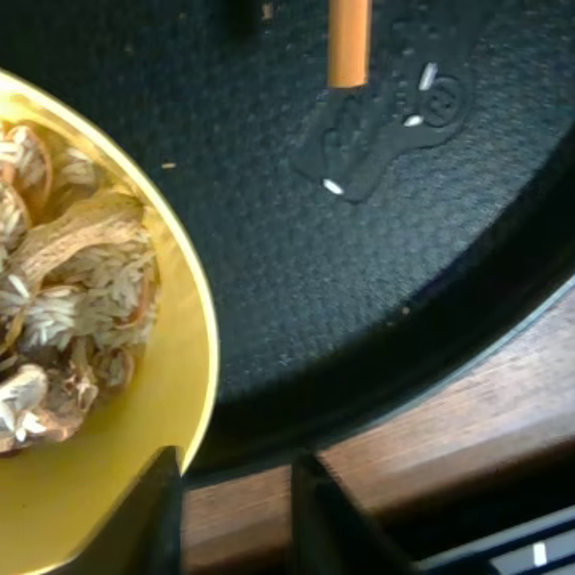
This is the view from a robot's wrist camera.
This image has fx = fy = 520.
Should the TCP slide left or right to align with the black tray at pixel (376, 280)? Return JSON.
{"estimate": "right"}
